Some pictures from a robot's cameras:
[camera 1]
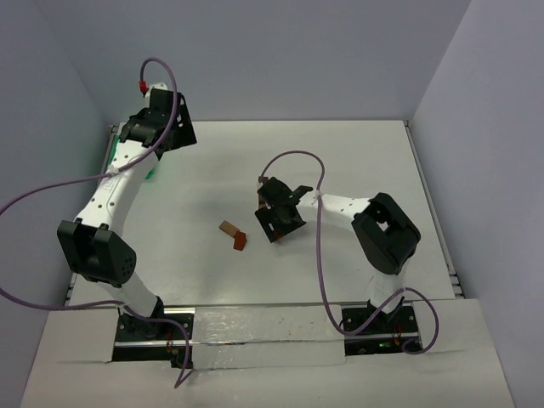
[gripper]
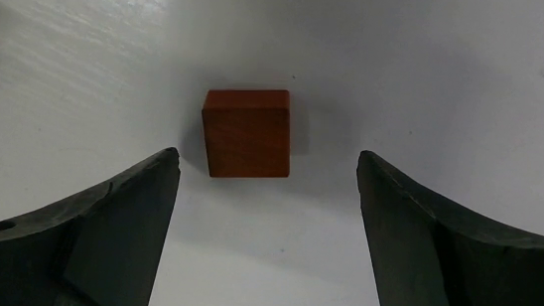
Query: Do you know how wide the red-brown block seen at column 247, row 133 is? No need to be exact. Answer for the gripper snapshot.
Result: 3cm
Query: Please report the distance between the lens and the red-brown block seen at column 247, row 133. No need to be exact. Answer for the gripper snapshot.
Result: 13cm
